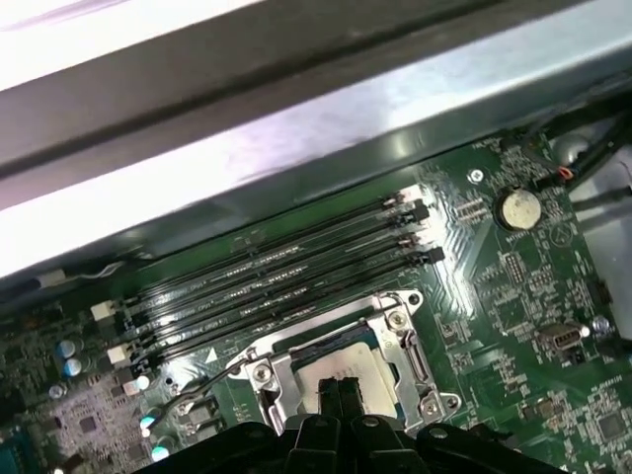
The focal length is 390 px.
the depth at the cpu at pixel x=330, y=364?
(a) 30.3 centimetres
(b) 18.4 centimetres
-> b
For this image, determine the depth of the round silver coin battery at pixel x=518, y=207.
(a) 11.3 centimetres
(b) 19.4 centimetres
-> b
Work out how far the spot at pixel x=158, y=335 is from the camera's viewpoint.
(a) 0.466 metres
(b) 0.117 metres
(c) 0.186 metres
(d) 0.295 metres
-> c
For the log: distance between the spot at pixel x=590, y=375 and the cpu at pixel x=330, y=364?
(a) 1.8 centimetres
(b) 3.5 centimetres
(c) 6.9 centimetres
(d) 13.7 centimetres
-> d
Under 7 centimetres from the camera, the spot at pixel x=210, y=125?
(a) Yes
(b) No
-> a
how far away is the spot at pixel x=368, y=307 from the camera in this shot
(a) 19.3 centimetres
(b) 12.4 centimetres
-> a
